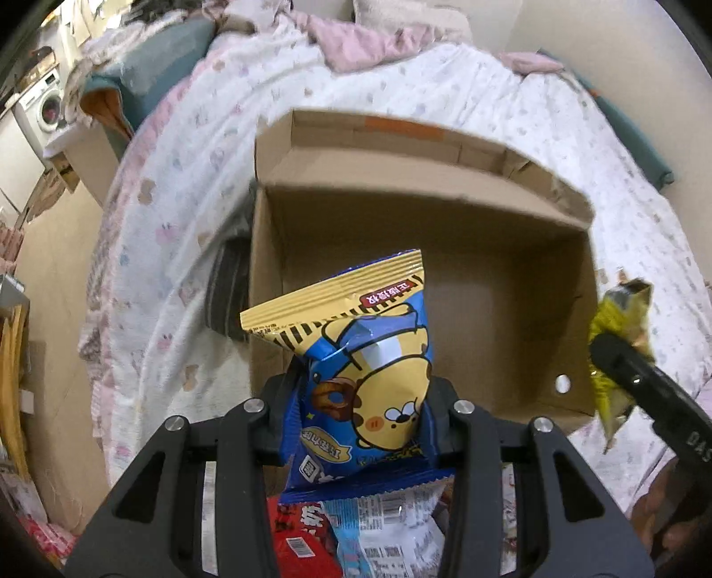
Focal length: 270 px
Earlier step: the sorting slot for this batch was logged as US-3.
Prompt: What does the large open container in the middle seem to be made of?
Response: It seems to be made of brown cardboard.

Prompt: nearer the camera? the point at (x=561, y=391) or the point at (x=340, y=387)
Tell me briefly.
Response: The point at (x=340, y=387).

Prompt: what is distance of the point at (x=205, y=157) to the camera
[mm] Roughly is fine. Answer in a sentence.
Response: Its depth is about 263 mm.

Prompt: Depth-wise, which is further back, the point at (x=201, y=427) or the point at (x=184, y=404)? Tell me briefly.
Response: The point at (x=184, y=404), by depth.

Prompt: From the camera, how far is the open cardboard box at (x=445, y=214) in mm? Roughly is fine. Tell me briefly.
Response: Roughly 181 mm from the viewpoint.

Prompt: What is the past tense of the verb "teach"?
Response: Taught

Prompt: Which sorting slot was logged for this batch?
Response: Slot US-3

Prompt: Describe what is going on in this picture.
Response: A black gripper is holding a blue and yellow packet with a cartoon character on it, in front of an open cardboard box on a bed. More packets are visible below it, and another gripper on the right holds a shiny yellow packet. The room around the bed looks lived-in and cluttered.

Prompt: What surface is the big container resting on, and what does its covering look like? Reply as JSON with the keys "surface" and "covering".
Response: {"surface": "bed", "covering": "white fabric with a small colourful print"}

